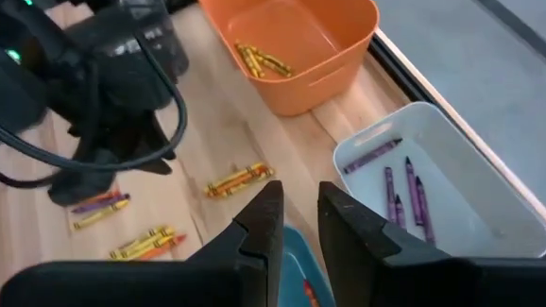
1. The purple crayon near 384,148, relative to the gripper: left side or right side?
right
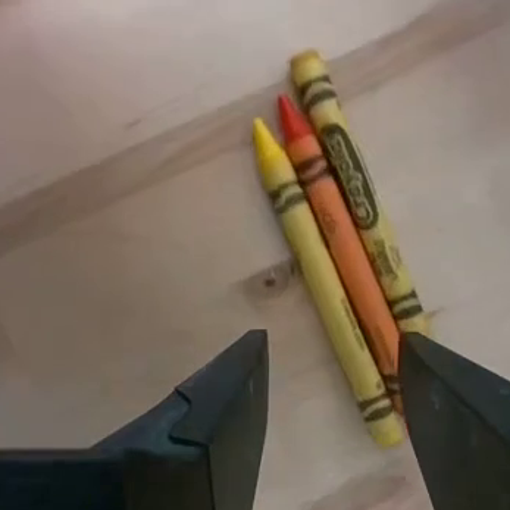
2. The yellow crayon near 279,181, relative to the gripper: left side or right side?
left
